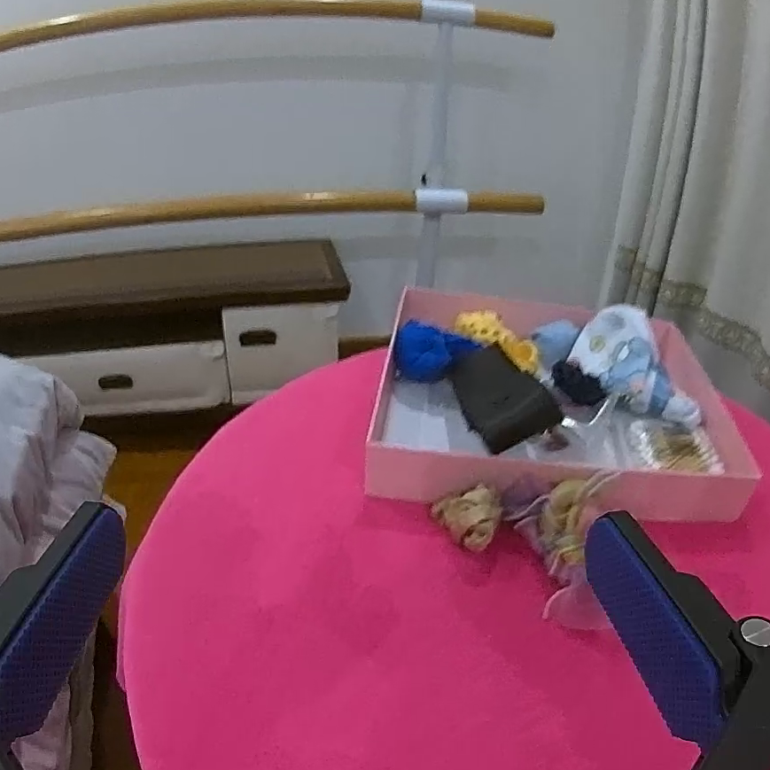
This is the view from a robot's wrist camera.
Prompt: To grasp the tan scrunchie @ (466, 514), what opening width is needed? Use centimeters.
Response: I'd say 3.9 cm.

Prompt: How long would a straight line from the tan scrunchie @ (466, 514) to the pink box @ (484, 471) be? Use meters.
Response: Close to 0.032 m.

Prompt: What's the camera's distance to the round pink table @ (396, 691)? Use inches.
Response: Somewhere near 9.6 in.

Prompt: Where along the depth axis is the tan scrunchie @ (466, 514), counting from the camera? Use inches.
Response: Around 12.9 in.

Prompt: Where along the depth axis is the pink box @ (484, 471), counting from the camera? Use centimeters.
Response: Roughly 34.6 cm.

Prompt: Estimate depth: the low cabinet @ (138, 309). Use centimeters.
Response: Roughly 123.3 cm from the viewpoint.

